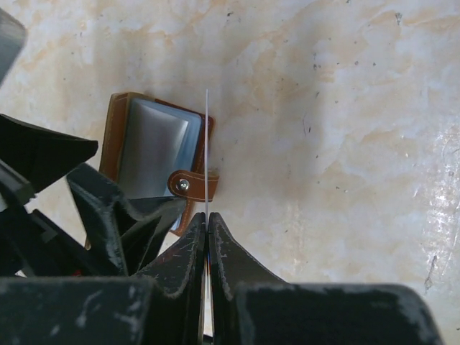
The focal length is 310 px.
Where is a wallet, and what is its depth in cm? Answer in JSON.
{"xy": [152, 159], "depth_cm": 25.4}
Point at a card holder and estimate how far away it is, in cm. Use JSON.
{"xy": [183, 182], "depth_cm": 22.8}
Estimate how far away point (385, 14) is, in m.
0.183
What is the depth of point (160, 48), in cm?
24.9
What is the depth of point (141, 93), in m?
0.263
